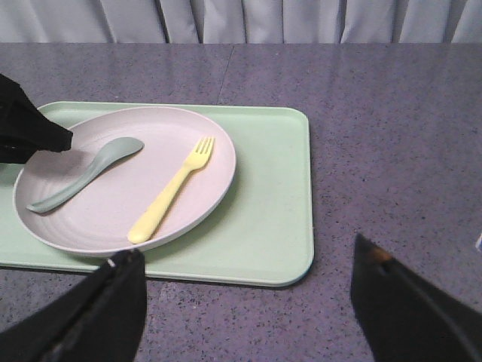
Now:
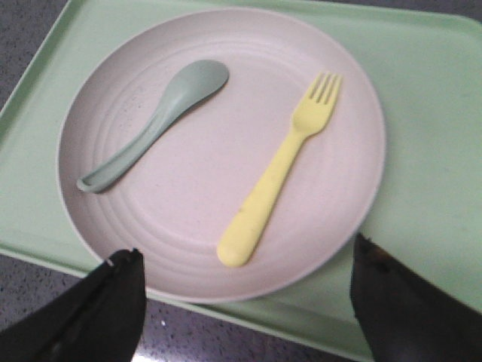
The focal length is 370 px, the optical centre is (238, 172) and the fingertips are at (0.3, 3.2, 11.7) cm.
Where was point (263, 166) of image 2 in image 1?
[163, 189]
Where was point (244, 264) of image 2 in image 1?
[146, 240]
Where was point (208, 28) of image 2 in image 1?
[130, 120]
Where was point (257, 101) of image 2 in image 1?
[162, 157]
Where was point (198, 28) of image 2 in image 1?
[124, 120]
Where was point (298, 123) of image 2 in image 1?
[187, 164]
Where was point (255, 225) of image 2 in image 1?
[155, 217]
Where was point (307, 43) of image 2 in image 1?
[193, 122]
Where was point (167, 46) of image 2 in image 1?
[102, 132]
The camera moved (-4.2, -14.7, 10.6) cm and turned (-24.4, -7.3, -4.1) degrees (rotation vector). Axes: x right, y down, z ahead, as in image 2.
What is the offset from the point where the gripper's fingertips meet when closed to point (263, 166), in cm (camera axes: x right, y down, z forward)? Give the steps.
In image 1: (163, 189)
Lens distortion: small
Corrected for the turn = (163, 189) rotated by (24.4, 7.3, 4.1) degrees = (213, 21)
Parallax in y = 21 - 166 = -145 px
Pixels from centre = 21 - 172 = -151 px
Depth = (focal length * move down - pixels from centre * move ahead) / parallax = (370 * (-14.7) - (-151) * 10.6) / (-145) = (-5439 - (-1600.6)) / (-145) = -3838.4 / (-145) = 26.5 cm
Right of the camera = (x - centre x) * depth / focal length = (263 - 238) * 26.5 / 370 = 1.8 cm
Down from the camera = (y - centre y) * depth / focal length = (166 - 172) * 26.5 / 370 = -0.4 cm
From the fingertips = (right, down, depth) - fingertips = (1.8, -0.4, 26.5) - (0.3, 3.2, 11.7) = (1.5, -3.6, 14.8) cm
Between the fingers? no
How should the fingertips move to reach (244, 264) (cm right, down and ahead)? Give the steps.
In image 1: (146, 240)
Lens distortion: small
Corrected for the turn = (146, 240) rotated by (24.4, 7.3, 4.1) degrees = (195, 75)
Parallax in y = 75 - 264 = -189 px
Pixels from centre = 75 - 172 = -97 px
Depth = (focal length * move down - pixels from centre * move ahead) / parallax = (370 * (-14.7) - (-97) * 10.6) / (-189) = (-5439 - (-1028.2)) / (-189) = -4410.8 / (-189) = 23.3 cm
Right of the camera = (x - centre x) * depth / focal length = (244 - 238) * 23.3 / 370 = 0.4 cm
Down from the camera = (y - centre y) * depth / focal length = (264 - 172) * 23.3 / 370 = 5.8 cm
From the fingertips = (right, down, depth) - fingertips = (0.4, 5.8, 23.3) - (0.3, 3.2, 11.7) = (0.1, 2.6, 11.6) cm
Between the fingers? no
